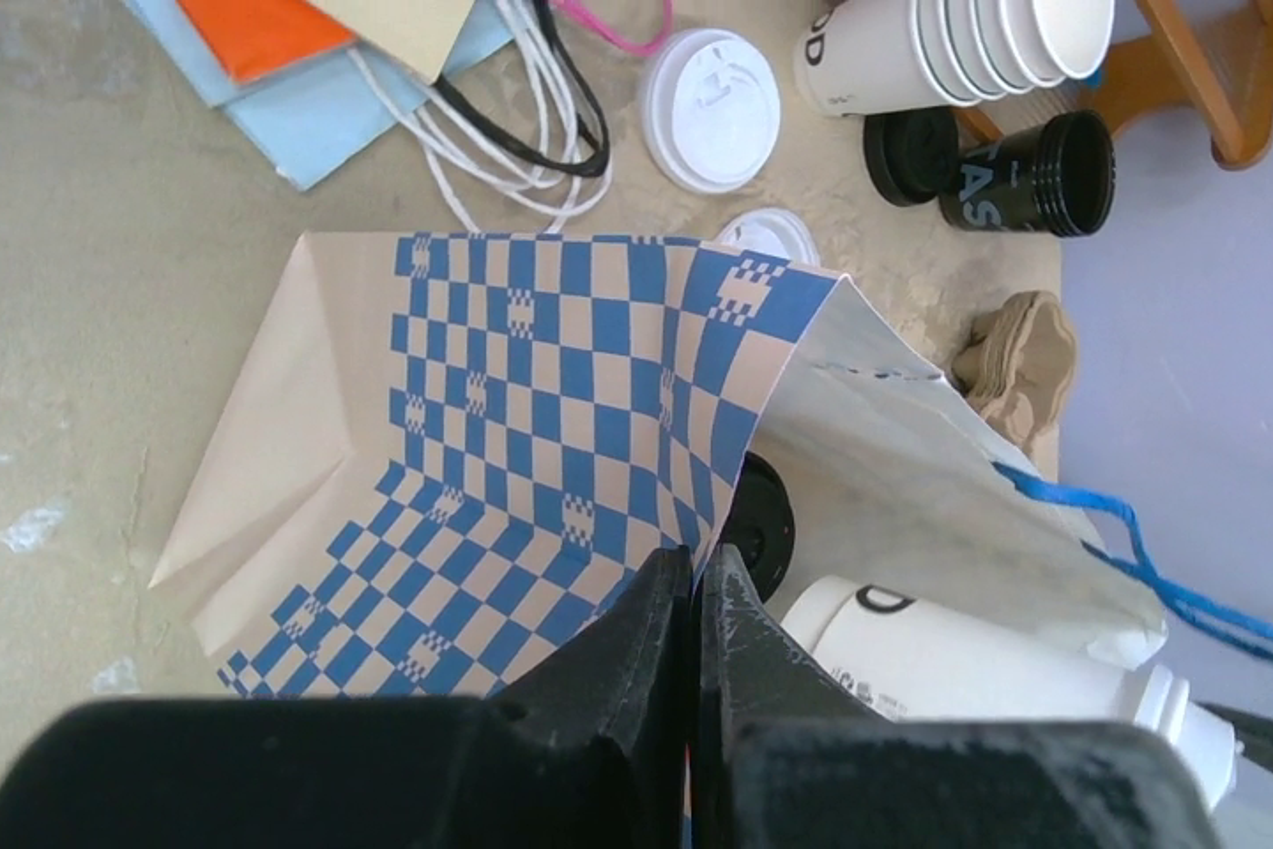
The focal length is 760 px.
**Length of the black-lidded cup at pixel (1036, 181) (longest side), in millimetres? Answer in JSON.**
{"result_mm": 116}

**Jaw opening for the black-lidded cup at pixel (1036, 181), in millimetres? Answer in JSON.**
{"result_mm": 71}

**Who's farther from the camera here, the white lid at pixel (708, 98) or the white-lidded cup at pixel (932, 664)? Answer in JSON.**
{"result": "white lid"}

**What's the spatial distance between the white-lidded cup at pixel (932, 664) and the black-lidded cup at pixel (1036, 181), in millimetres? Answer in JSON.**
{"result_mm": 422}

